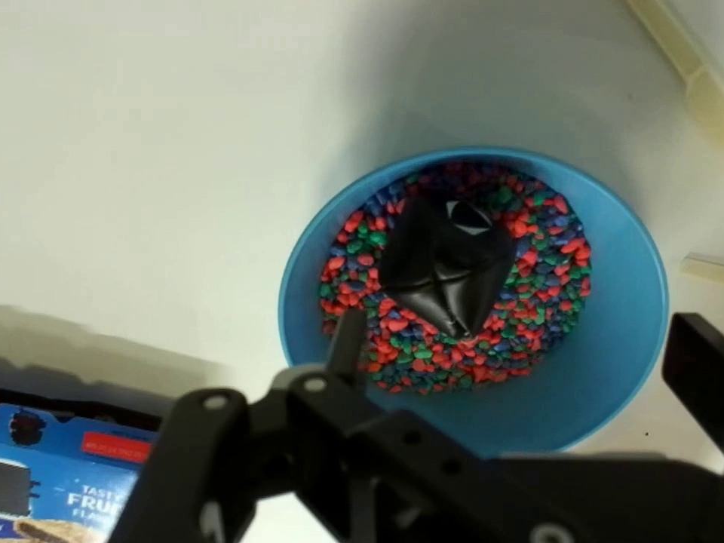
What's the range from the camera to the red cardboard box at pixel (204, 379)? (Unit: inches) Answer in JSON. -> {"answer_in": null}
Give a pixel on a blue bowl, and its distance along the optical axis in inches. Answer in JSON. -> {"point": [629, 302], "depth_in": 10.0}
